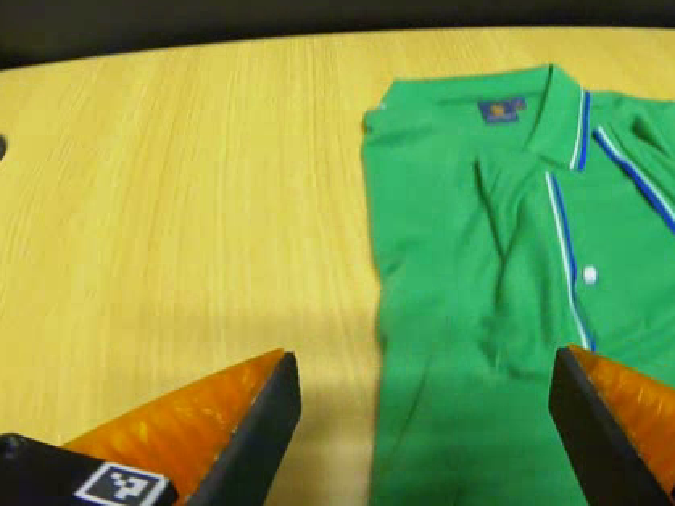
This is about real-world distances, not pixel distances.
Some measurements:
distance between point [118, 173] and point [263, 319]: 171 millimeters.
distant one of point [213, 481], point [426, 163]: Point [426, 163].
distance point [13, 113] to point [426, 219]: 386 millimeters.
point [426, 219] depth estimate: 310 millimeters.
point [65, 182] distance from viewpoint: 344 millimeters.
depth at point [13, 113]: 396 millimeters.
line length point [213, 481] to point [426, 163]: 284 millimeters.
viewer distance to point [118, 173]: 347 millimeters.
